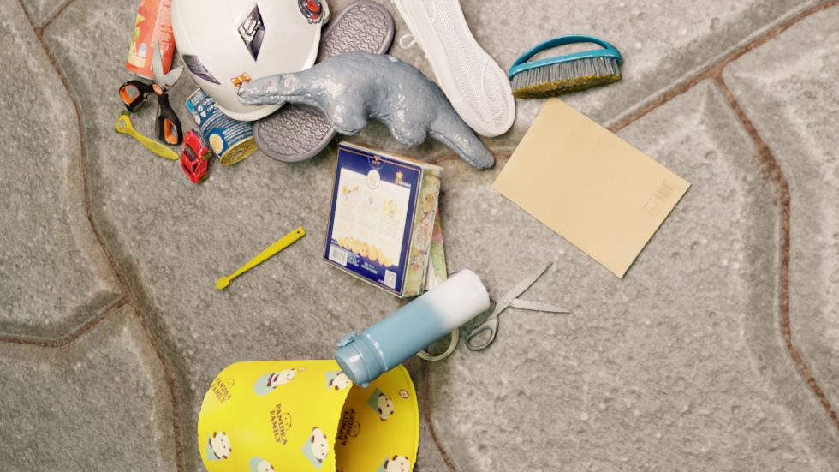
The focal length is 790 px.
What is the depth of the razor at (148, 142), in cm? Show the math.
Opposite edges: (119, 113), (175, 160)
True size parallel to the image plane ≈ 12.1 cm
Size in pixels = √((175 − 119)² + (160 − 113)²) = 73 px
Distance from the camera = focal length × true size / size in pixels = 790 × 12.1 / 73 = 130.9 cm
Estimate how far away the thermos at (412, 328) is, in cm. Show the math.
Opposite edges: (341, 370), (481, 280)
True size parallel to the image plane ≈ 21.9 cm
Size in pixels = √((481 − 341)² + (370 − 280)²) = 166 px
Distance from the camera = focal length × true size / size in pixels = 790 × 21.9 / 166 = 104.2 cm
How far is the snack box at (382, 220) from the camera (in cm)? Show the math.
Opposite edges: (392, 154), (374, 285)
True size parallel to the image plane ≈ 18.6 cm
Size in pixels = √((392 − 374)² + (285 − 154)²) = 132 px
Distance from the camera = focal length × true size / size in pixels = 790 × 18.6 / 132 = 111.3 cm
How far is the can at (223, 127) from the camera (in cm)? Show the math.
Opposite edges: (200, 89), (242, 160)
True size parallel to the image plane ≈ 12.7 cm
Size in pixels = √((242 − 200)² + (160 − 89)²) = 82 px
Distance from the camera = focal length × true size / size in pixels = 790 × 12.7 / 82 = 122.4 cm
